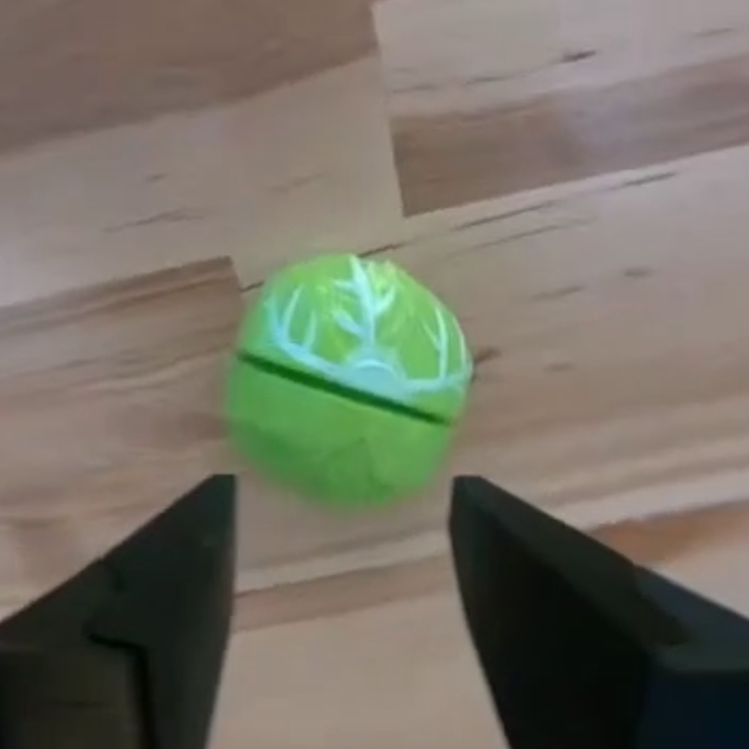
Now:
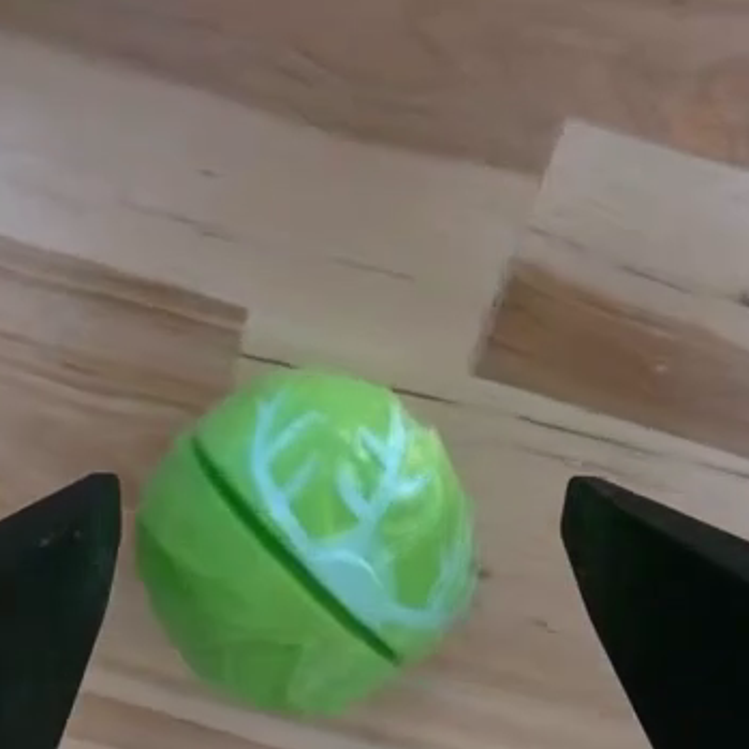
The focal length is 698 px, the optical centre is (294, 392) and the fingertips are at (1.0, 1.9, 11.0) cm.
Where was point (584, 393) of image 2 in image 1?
[492, 186]
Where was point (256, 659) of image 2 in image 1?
[345, 459]
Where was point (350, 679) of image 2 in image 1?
[417, 448]
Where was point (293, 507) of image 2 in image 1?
[315, 351]
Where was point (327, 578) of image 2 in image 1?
[359, 384]
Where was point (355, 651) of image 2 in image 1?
[406, 426]
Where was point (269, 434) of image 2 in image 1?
[278, 317]
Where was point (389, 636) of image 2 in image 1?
[422, 403]
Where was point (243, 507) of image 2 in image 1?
[285, 370]
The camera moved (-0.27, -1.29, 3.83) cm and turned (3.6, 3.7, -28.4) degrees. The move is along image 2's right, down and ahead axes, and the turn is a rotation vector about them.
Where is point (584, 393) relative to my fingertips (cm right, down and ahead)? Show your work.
In image 1: (492, 186)
Lens distortion: small
Corrected for the turn = (492, 186) rotated by (-3.6, -3.7, 28.4) degrees = (505, 338)
Disparity in x = 505 − 584 = -79 px
Pixels from centre = 505 − 294 = 211 px
Depth = (focal length × move right − pixels from centre × move ahead) / disparity = (698 × (-0.27) − 211 × 3.83) / (-79) = (-188.46 − 808.13) / (-79) = -996.59 / (-79) = 12.6 cm
Right of the camera = (x − centre x) × depth / focal length = (584 − 294) × 12.6 / 698 = 5.2 cm
Down from the camera = (y − centre y) × depth / focal length = (393 − 392) × 12.6 / 698 = 0.0 cm
From the fingertips = (right, down, depth) − fingertips = (5.2, 0.0, 12.6) − (1.0, 1.9, 11.0) = (4.2, -1.9, 1.6) cm
Would the fingertips close on that exact spot? no
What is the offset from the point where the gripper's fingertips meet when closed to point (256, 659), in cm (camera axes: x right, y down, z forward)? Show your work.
In image 1: (345, 459)
Lens distortion: small
Corrected for the turn = (345, 459) rotated by (-3.6, -3.7, 28.4) degrees = (253, 507)
Disparity in y = 507 − 659 = -152 px
Pixels from centre = 507 − 392 = 115 px
Depth = (focal length × move down − pixels from centre × move ahead) / disparity = (698 × (-1.29) − 115 × 3.83) / (-152) = (-900.42 − 440.45) / (-152) = -1340.87 / (-152) = 8.8 cm
Right of the camera = (x − centre x) × depth / focal length = (256 − 294) × 8.8 / 698 = -0.5 cm
Down from the camera = (y − centre y) × depth / focal length = (659 − 392) × 8.8 / 698 = 3.4 cm
From the fingertips = (right, down, depth) − fingertips = (-0.5, 3.4, 8.8) − (1.0, 1.9, 11.0) = (-1.5, 1.5, -2.2) cm
Would the fingertips close on that exact spot? maybe
